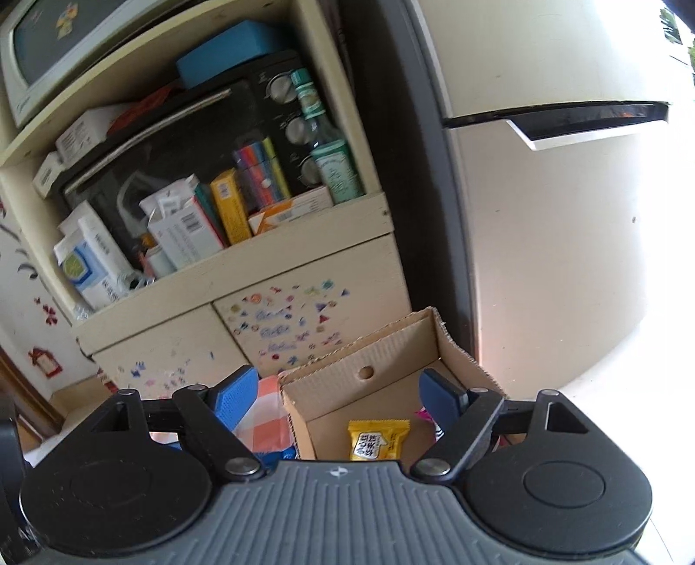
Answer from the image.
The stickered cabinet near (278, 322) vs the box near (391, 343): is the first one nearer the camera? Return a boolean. False
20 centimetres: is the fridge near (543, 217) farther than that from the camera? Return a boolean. True
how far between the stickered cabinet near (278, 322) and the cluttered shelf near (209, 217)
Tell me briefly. Close to 17.7 centimetres.
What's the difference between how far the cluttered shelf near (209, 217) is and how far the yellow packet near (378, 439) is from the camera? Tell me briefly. Something like 7.2 centimetres.
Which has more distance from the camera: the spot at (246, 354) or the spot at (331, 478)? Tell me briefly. That's the spot at (246, 354).
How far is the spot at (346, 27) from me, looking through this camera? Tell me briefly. 39.1 centimetres, roughly.
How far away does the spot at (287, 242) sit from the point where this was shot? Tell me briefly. Around 40.9 centimetres.
